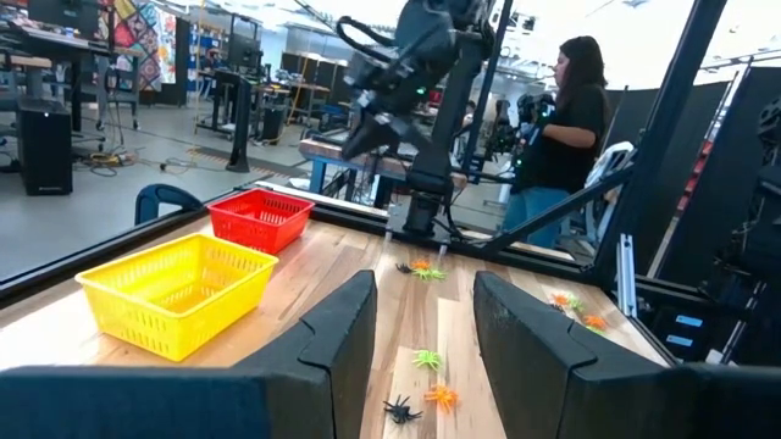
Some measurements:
### Left of the end effector or right of it, where's the green spider @ (430,359)?
a) left b) right
b)

### Left of the end effector or right of it, where's the yellow basket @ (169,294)?
a) left b) right
a)

### Left of the end effector or right of it, where's the orange spider @ (443,395)?
a) left b) right
b)

### How far does the TCP still need to travel forward to reach the level of the orange spider @ (443,395)?
a) 98 mm b) 200 mm
b)

### The black spider @ (397,409) — how much sideways and how much up or down to line up?
a) 7 mm left / 217 mm up b) 7 mm left / 217 mm down
b)

### Distance the end effector must still advance to draw even with the black spider @ (397,409)?
a) 84 mm b) 121 mm c) 174 mm d) 249 mm
c)

### How far above or below the gripper's pointing line does the green spider @ (430,359) sit in the in-hand camera?
a) 228 mm up b) 228 mm down
b)

